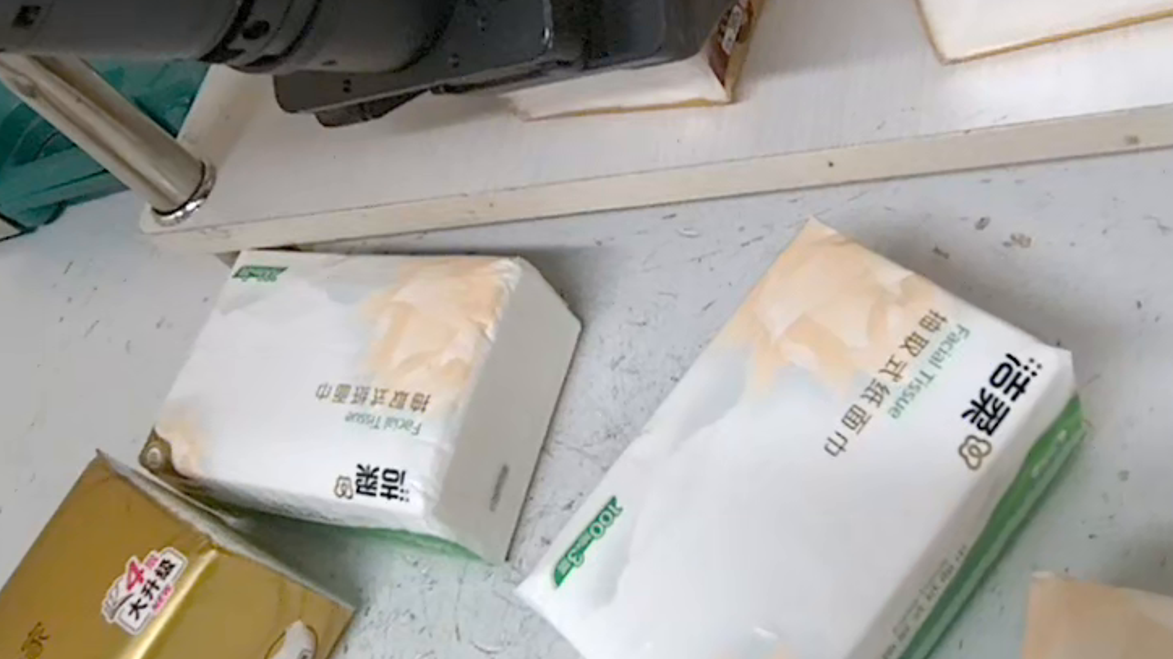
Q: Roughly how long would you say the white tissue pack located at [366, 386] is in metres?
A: 0.139 metres
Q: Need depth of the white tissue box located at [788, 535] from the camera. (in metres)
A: 0.280 metres
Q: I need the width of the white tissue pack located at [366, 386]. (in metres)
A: 0.089 metres
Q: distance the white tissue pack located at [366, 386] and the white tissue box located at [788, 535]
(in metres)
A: 0.160 metres
